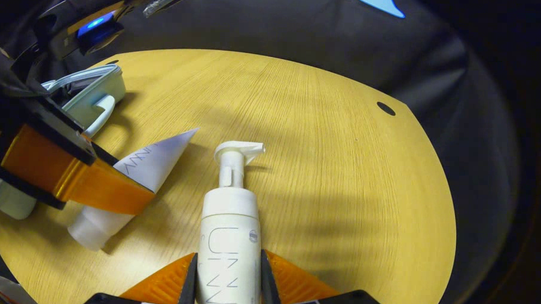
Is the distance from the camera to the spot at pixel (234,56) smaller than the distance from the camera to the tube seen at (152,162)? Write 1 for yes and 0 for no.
0

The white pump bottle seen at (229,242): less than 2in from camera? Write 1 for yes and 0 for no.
0

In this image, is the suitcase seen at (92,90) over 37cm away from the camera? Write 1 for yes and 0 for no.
0

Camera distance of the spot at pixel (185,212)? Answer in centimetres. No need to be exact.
15cm.

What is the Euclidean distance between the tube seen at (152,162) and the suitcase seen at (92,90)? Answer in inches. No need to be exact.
7in

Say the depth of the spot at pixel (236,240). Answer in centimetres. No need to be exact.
Roughly 11cm from the viewpoint.

